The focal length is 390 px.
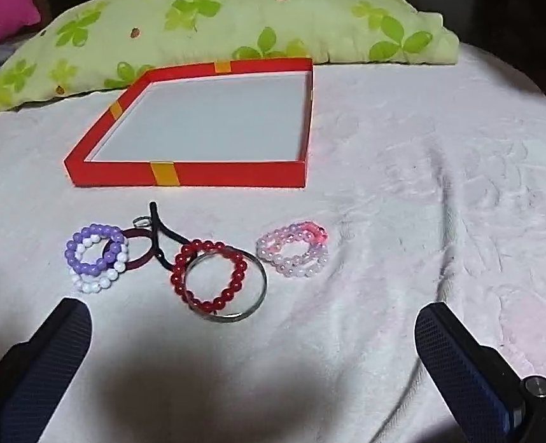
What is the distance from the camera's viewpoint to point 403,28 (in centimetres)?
55.3

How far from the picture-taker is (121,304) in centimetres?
29.2

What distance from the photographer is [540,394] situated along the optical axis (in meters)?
0.064

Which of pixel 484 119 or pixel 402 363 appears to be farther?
pixel 484 119

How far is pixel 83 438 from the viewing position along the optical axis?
0.719 feet

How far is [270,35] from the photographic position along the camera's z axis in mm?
563

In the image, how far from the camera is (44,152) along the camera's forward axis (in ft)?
1.545

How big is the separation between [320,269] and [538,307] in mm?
187

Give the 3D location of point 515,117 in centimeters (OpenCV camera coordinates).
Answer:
(34.2, -13.7, 45.8)

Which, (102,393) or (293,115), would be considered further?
(293,115)

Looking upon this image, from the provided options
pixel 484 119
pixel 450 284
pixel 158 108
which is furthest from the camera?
pixel 158 108

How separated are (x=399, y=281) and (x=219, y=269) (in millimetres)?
141

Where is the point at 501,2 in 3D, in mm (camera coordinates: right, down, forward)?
(733, -662, 932)

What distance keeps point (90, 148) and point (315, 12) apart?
0.399 metres

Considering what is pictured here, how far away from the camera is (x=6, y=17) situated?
0.705m

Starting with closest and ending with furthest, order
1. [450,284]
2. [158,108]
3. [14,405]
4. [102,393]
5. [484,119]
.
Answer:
[14,405], [102,393], [450,284], [484,119], [158,108]

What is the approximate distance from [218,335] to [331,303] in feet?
0.278

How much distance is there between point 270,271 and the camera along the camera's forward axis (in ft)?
0.999

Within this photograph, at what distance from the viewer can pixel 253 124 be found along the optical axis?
0.458m

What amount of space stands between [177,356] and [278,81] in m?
0.422

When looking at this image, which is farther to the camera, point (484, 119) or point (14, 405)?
point (484, 119)

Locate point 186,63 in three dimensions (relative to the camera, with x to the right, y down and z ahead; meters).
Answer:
(-0.137, -0.252, 0.579)

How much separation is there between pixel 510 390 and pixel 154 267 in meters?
0.290
